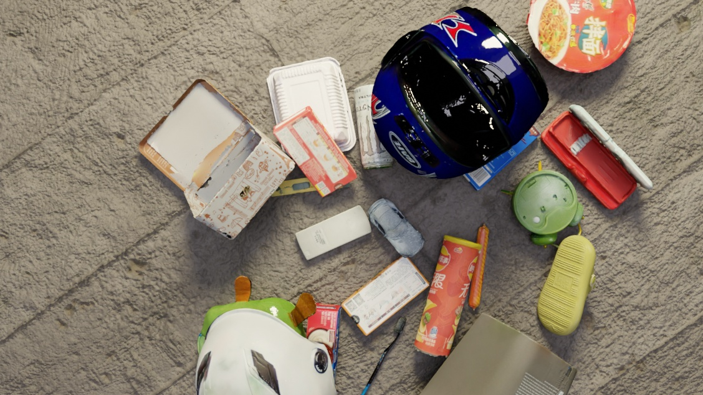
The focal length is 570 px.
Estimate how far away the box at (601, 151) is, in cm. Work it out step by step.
Edges: (557, 117), (629, 196)
Physical size ≈ 19.3 cm
Size in pixels = √((629 − 557)² + (196 − 117)²) = 107 px
Distance from the camera = focal length × physical size ÷ size in pixels = 570 × 19.3 ÷ 107 = 102.8 cm
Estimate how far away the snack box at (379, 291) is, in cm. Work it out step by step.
Edges: (353, 319), (418, 269)
Physical size ≈ 15.3 cm
Size in pixels = √((418 − 353)² + (319 − 269)²) = 82 px
Distance from the camera = focal length × physical size ÷ size in pixels = 570 × 15.3 ÷ 82 = 106.4 cm
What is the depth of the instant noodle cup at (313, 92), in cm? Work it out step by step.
Edges: (323, 57), (344, 152)
Physical size ≈ 17.3 cm
Size in pixels = √((344 − 323)² + (152 − 57)²) = 97 px
Distance from the camera = focal length × physical size ÷ size in pixels = 570 × 17.3 ÷ 97 = 101.7 cm
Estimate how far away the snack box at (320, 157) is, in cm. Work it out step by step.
Edges: (290, 117), (339, 188)
Physical size ≈ 15.0 cm
Size in pixels = √((339 − 290)² + (188 − 117)²) = 86 px
Distance from the camera = focal length × physical size ÷ size in pixels = 570 × 15.0 ÷ 86 = 99.4 cm
